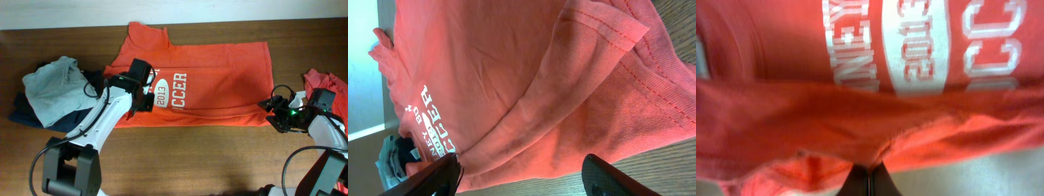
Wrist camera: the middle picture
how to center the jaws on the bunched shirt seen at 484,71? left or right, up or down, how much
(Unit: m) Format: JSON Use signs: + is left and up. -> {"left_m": 0.044, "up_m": 0.012}
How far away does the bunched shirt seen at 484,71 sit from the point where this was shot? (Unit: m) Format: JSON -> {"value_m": 0.210}
